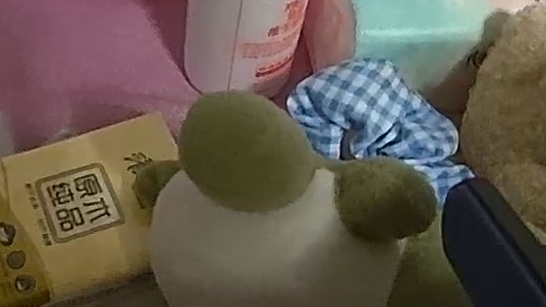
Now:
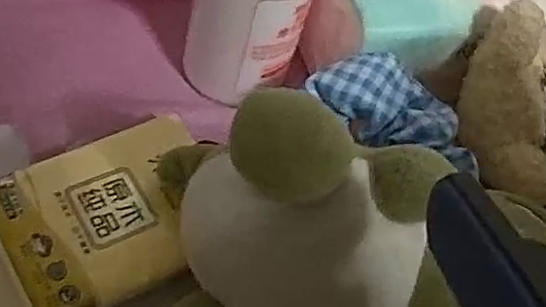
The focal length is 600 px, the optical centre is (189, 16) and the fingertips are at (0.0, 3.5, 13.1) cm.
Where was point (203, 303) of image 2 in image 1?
out of view
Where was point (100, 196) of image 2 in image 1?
[69, 190]
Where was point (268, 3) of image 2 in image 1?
out of view
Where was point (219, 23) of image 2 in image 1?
[209, 20]
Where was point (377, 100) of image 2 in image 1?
[370, 110]
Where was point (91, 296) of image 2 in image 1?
[46, 288]
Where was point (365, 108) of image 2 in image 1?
[358, 118]
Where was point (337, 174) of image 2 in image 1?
[298, 187]
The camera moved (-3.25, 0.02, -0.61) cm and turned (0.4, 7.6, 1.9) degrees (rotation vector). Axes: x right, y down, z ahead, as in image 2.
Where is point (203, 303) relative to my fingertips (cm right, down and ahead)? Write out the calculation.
In image 1: out of view, so can't triangulate
Depth ≈ 14.8 cm
Right of the camera ≈ 0.4 cm
Down from the camera ≈ 7.7 cm
From the fingertips = (right, down, depth) - fingertips = (0.4, 7.7, 14.8) - (0.0, 3.5, 13.1) = (0.4, 4.2, 1.7) cm
Between the fingers? no
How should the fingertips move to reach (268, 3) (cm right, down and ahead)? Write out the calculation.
In image 1: out of view, so can't triangulate
Depth ≈ 20.7 cm
Right of the camera = (x - centre x) × depth / focal length = (268 - 189) × 20.7 / 600 = 2.7 cm
Down from the camera = (y - centre y) × depth / focal length = (3 - 16) × 20.7 / 600 = -0.4 cm
From the fingertips = (right, down, depth) - fingertips = (2.7, -0.4, 20.7) - (0.0, 3.5, 13.1) = (2.7, -3.9, 7.6) cm
Between the fingers? no
